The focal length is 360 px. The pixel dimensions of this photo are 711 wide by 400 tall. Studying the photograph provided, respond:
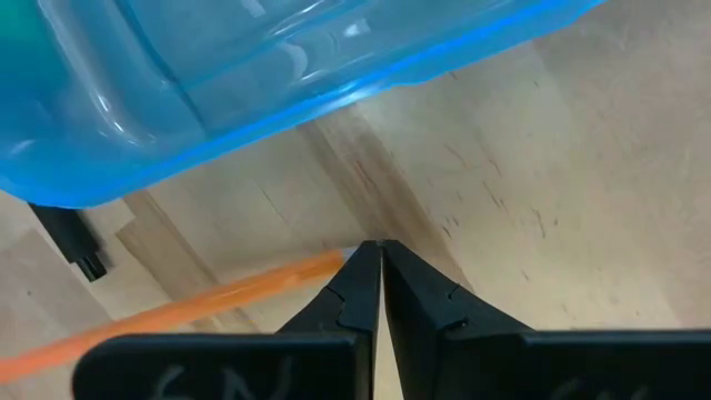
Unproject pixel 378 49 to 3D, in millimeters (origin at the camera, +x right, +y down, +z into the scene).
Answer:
(6, -39, 92)

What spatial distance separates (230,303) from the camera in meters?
0.130

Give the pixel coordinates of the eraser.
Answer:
[334,263]

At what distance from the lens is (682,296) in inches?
3.92

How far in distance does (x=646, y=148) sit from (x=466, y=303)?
65 mm

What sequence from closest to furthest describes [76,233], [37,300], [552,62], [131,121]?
[552,62] → [131,121] → [76,233] → [37,300]

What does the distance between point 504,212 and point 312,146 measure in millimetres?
58

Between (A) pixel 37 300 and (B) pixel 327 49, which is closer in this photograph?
(B) pixel 327 49

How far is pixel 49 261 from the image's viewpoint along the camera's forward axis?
14.0cm

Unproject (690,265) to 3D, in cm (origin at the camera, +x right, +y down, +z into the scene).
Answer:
(9.0, 1.7, 9.6)

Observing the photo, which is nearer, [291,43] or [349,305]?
[349,305]

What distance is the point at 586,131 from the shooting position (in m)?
0.091

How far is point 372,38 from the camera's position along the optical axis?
0.301 feet

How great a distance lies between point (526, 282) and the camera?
107 millimetres

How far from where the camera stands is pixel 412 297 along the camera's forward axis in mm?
75

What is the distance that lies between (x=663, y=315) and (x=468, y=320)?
0.265ft

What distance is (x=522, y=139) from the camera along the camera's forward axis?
94mm

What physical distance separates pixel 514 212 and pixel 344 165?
50 millimetres
